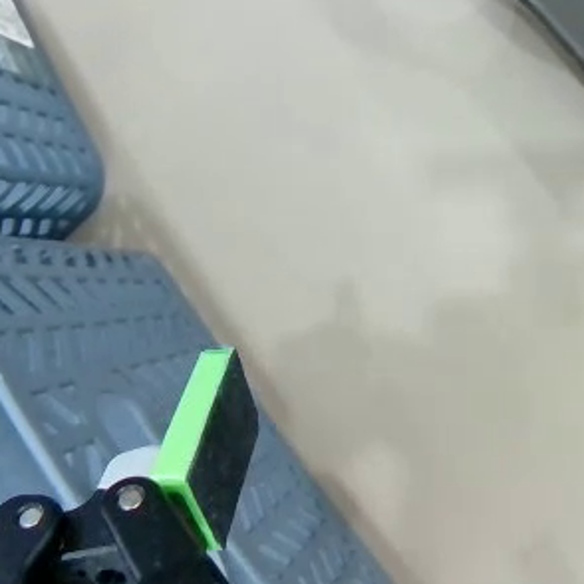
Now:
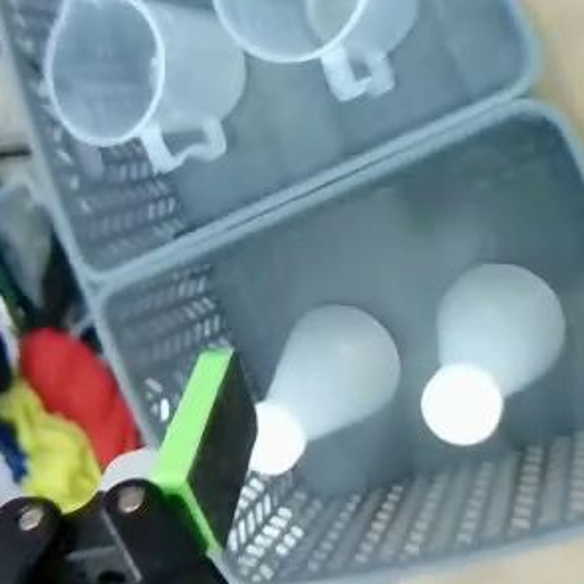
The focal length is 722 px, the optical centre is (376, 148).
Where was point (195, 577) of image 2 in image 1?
on the gripper
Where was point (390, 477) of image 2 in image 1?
out of view
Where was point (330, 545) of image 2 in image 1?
out of view
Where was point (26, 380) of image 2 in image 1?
out of view
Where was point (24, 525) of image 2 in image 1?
on the gripper
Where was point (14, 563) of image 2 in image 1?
on the gripper
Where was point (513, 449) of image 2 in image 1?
out of view
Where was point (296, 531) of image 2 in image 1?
out of view
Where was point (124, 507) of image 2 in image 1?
on the gripper
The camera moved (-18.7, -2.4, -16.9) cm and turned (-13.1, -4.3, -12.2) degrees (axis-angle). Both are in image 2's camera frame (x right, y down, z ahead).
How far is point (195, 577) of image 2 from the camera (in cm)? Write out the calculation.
In image 1: it moves with the camera, so can't triangulate
Depth by eye ~ 8.1 cm
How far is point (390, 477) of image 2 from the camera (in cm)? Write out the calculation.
In image 1: out of view, so can't triangulate
Depth by eye ~ 49.8 cm
